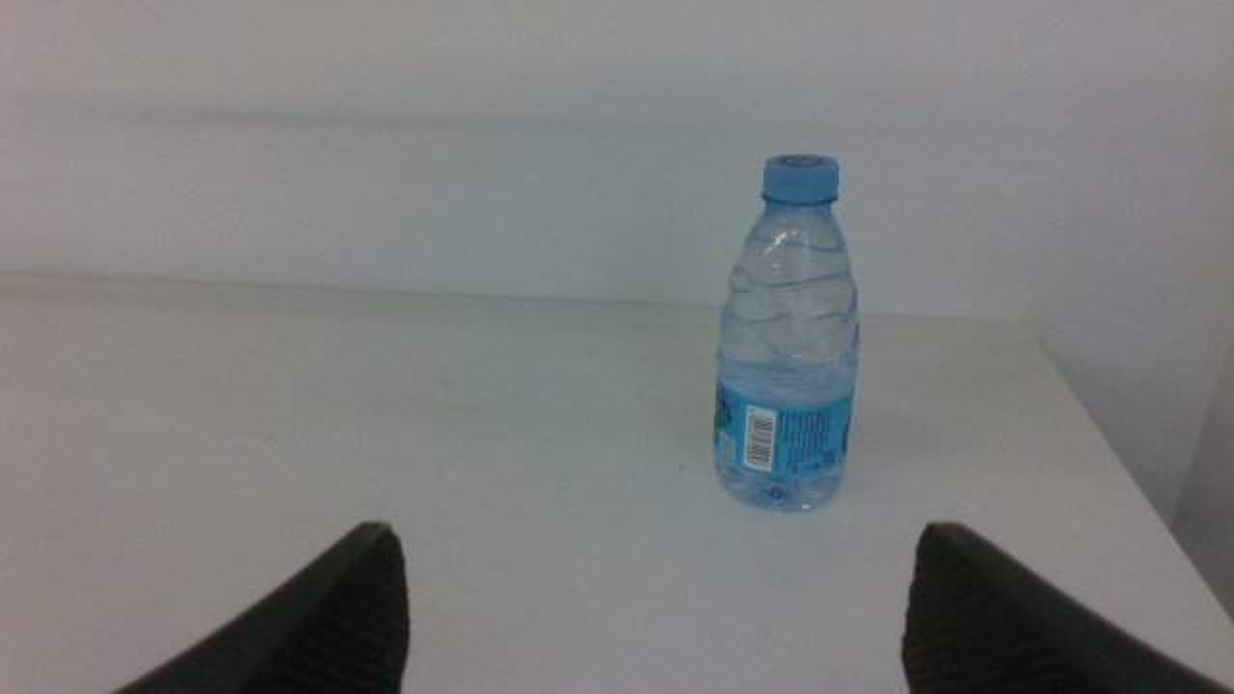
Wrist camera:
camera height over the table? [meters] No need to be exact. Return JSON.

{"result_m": 0.25}

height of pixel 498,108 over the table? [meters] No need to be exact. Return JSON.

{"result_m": 0.15}

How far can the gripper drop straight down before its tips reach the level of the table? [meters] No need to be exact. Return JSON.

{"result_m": 0.17}

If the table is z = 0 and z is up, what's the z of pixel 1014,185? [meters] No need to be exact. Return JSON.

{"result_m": 0.10}

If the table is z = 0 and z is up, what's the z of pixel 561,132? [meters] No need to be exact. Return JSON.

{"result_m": 0.13}

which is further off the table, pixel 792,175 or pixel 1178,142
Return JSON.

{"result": "pixel 792,175"}

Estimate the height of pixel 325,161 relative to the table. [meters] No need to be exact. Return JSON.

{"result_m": 0.11}

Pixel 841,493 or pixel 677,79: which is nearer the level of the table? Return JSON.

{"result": "pixel 841,493"}

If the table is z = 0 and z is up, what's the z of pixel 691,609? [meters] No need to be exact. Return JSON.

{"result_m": 0.00}

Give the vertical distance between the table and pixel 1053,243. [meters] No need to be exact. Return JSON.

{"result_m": 0.06}

